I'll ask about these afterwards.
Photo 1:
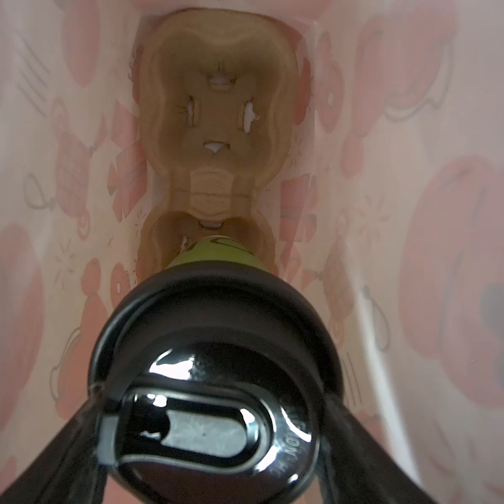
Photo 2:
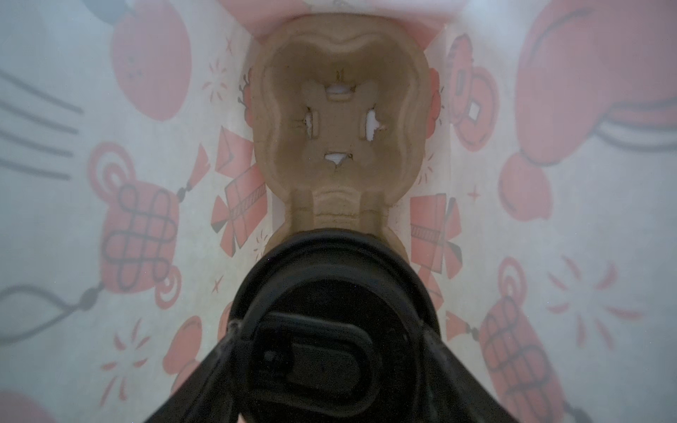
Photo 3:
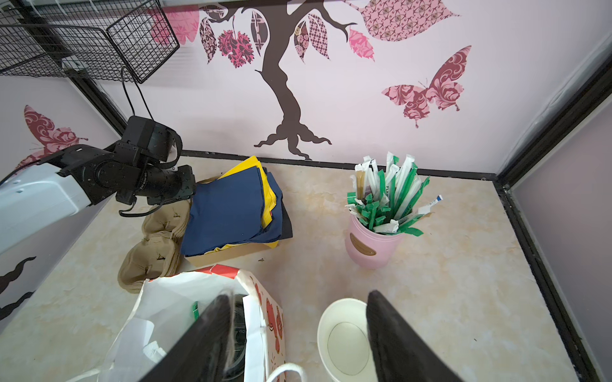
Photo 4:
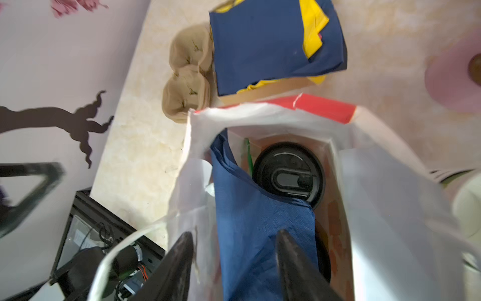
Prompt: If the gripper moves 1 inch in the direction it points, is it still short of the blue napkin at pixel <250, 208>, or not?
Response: Yes

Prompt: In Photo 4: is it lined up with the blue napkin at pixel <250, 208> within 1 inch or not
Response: No

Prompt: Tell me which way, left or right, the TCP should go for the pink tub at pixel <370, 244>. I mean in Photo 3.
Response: Right

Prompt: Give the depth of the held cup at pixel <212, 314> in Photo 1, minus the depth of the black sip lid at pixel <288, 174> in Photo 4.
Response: -4.8 inches

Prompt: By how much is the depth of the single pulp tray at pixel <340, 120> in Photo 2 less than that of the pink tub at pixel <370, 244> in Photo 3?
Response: 9.4 inches

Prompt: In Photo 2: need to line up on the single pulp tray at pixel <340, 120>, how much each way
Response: 0.4 inches to the right, 2.4 inches up

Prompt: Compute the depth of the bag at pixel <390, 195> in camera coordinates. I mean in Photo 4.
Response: 3.8 inches

